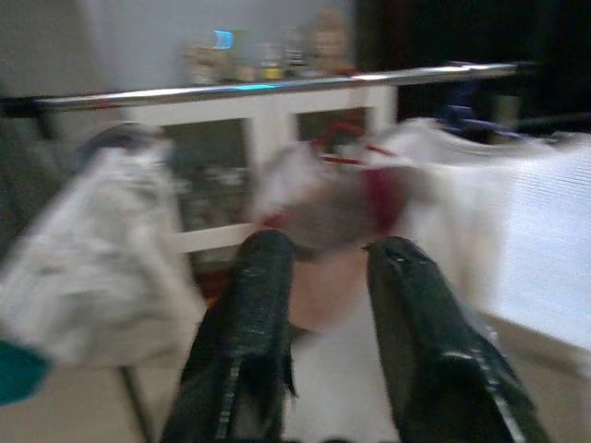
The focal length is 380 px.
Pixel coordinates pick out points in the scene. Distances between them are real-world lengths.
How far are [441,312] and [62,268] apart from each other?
1.591 ft

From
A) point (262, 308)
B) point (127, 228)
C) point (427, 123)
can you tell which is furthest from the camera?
point (427, 123)

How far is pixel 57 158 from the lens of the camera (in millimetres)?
483

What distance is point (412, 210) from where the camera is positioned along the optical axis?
0.586 feet

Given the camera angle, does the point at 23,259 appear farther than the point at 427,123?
No

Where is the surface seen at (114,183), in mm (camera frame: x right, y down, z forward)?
(-217, -44, 438)

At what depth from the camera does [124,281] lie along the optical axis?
0.441 m

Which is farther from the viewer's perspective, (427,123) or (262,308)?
(427,123)

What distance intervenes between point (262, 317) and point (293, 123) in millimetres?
996

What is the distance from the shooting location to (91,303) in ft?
1.471

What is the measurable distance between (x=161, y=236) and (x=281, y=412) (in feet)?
1.343

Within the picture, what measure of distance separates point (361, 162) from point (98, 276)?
1.296 ft

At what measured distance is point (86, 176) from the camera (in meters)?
0.464

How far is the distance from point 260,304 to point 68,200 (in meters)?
0.478

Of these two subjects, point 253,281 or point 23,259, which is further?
point 23,259

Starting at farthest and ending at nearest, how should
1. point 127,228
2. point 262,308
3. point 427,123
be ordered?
1. point 427,123
2. point 127,228
3. point 262,308

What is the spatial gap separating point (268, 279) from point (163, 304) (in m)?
0.440

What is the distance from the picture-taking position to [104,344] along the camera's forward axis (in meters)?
0.486

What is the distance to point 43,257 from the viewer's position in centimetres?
44.4

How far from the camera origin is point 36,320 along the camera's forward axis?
0.452 m

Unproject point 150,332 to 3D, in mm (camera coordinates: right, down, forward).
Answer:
(-198, 151, 499)

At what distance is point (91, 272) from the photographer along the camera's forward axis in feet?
1.427

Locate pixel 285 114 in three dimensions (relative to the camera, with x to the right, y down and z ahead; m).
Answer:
(-0.034, -0.284, 1.004)
